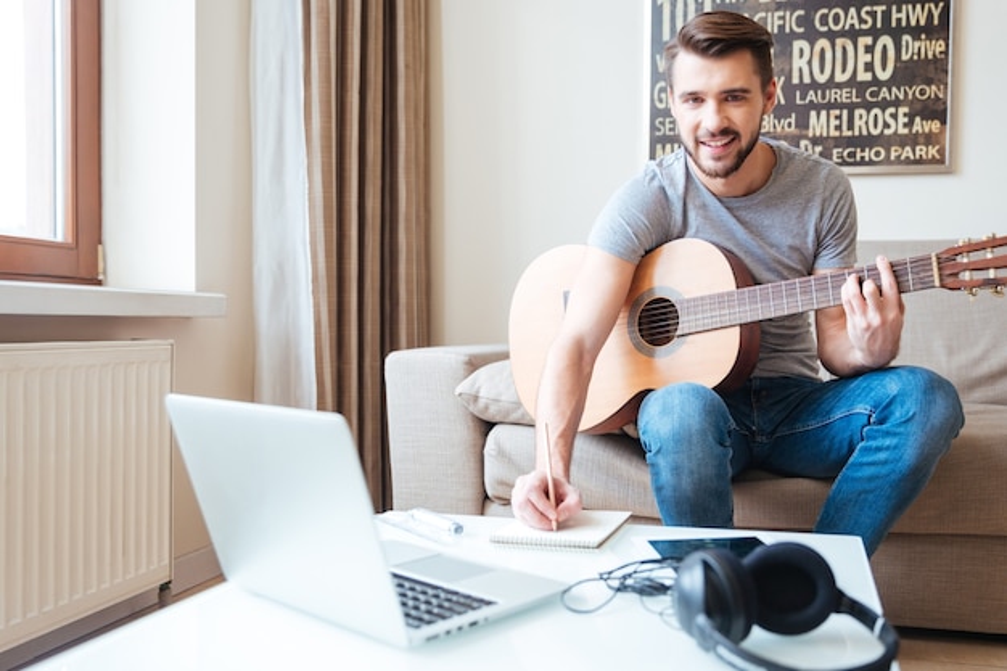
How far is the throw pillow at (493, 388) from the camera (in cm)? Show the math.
Edge pixels: (504, 359), (530, 426)
Physical size across the line of sight ≈ 14.4 cm
Apparent size = √((530 - 504)² + (426 - 359)²) = 72 px
Focal length ≈ 940 px
Distance from the camera = focal length · physical size / apparent size = 940 · 14.4 / 72 = 188.0 cm
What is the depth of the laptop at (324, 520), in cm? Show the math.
Edge pixels: (170, 394), (477, 626)
Physical size across the line of sight ≈ 31.3 cm
Apparent size = √((477 - 170)² + (626 - 394)²) = 385 px
Distance from the camera = focal length · physical size / apparent size = 940 · 31.3 / 385 = 76.4 cm
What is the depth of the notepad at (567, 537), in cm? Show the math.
Edge pixels: (494, 530), (618, 530)
Physical size across the line of sight ≈ 13.8 cm
Apparent size = 618 - 494 = 124 px
Distance from the camera = focal length · physical size / apparent size = 940 · 13.8 / 124 = 104.6 cm
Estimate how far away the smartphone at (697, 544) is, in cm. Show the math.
Edge pixels: (651, 547), (764, 544)
Physical size across the line of sight ≈ 12.0 cm
Apparent size = √((764 - 651)² + (547 - 544)²) = 113 px
Distance from the camera = focal length · physical size / apparent size = 940 · 12.0 / 113 = 99.8 cm
